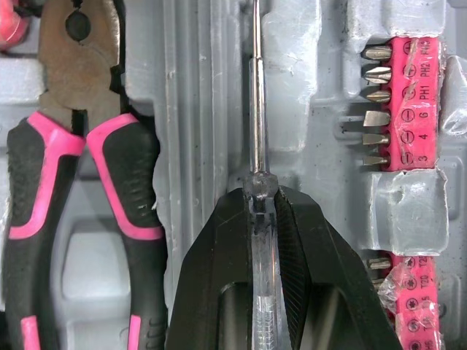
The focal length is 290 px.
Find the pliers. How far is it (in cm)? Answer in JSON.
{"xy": [80, 30], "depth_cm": 9.7}
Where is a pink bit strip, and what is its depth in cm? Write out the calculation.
Pixel: (60, 142)
Opposite edges: (41, 228), (57, 124)
Span in the image = sqrt((57 - 41)^2 + (228 - 124)^2) = 105 px
Physical span: about 3.6 cm
Distance = focal length * physical span / span in the image = 290 * 3.6 / 105 = 9.9 cm
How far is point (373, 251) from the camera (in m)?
0.114
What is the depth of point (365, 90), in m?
0.110
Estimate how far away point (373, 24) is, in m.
0.104
